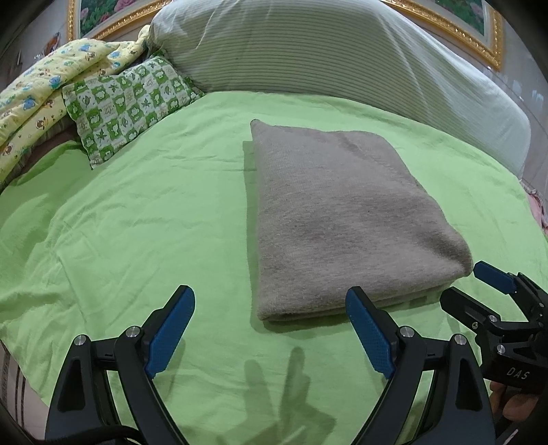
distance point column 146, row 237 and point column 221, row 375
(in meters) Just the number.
0.180

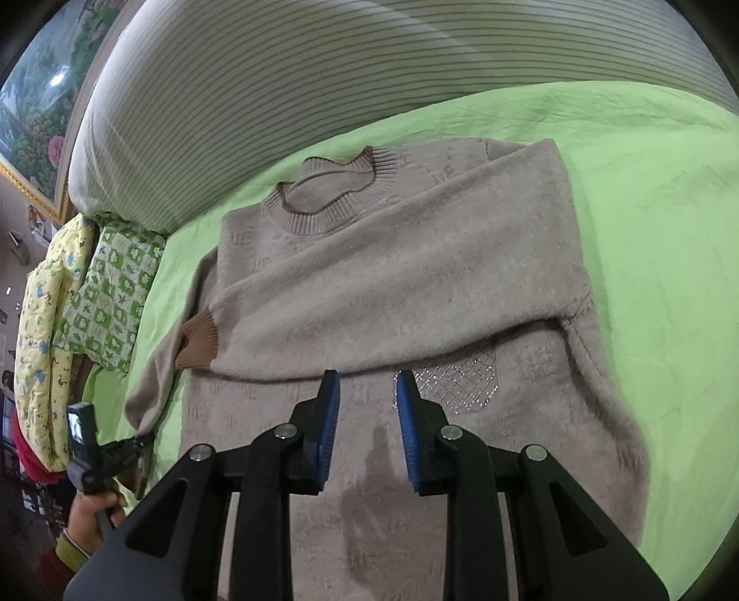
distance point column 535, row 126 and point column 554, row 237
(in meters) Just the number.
0.138

